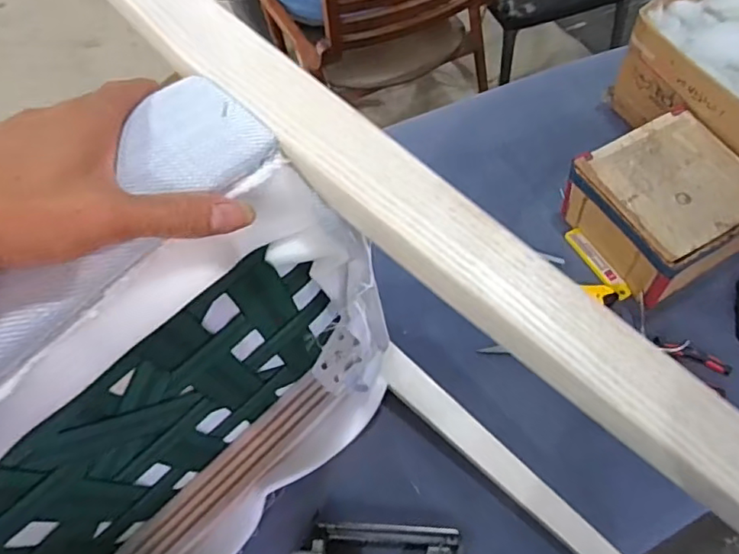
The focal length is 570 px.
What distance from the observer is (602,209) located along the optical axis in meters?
0.762

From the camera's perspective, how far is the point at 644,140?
2.537 feet

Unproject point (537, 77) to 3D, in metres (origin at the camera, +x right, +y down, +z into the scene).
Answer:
(0.356, -0.422, 1.139)

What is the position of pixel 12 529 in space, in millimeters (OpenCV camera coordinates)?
(-276, 197, 503)

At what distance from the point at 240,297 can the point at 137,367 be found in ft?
0.316

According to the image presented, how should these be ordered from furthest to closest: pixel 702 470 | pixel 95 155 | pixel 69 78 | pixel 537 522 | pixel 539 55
pixel 69 78 > pixel 539 55 > pixel 537 522 > pixel 95 155 > pixel 702 470

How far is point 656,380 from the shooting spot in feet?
0.778

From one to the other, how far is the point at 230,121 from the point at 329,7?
3.349ft

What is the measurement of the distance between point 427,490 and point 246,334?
330mm

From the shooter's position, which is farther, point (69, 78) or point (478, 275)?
point (69, 78)

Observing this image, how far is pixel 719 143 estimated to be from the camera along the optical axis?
0.761 meters

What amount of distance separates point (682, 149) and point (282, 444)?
691mm

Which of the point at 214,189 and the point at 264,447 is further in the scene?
the point at 264,447

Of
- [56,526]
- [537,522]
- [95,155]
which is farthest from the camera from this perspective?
[537,522]

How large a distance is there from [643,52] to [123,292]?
2.785 feet

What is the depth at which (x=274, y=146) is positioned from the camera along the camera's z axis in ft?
1.034

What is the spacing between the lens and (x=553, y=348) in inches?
9.75

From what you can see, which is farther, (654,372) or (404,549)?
(404,549)

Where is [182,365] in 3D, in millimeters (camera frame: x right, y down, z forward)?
(-157, 75, 520)

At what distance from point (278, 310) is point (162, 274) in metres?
0.275

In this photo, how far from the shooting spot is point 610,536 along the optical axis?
2.112 feet

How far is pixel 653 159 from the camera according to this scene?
0.760 m

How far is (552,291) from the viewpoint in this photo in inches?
10.17
